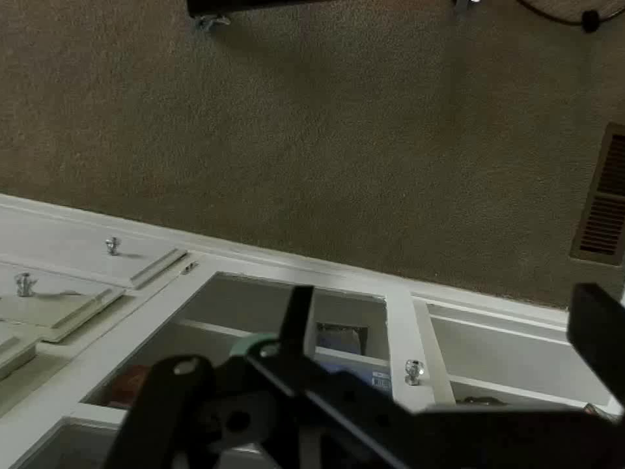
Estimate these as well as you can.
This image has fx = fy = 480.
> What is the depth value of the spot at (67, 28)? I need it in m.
1.232
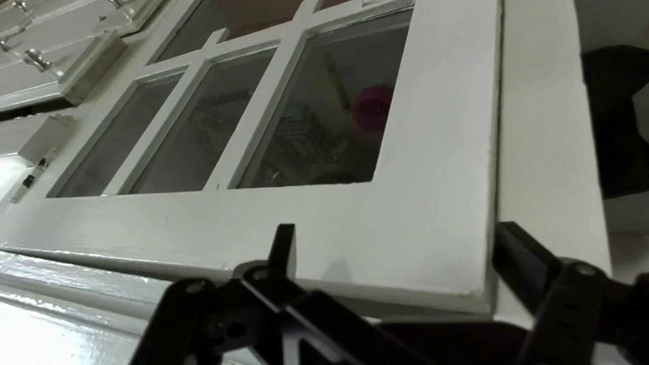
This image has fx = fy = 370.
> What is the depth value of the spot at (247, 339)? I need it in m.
0.116
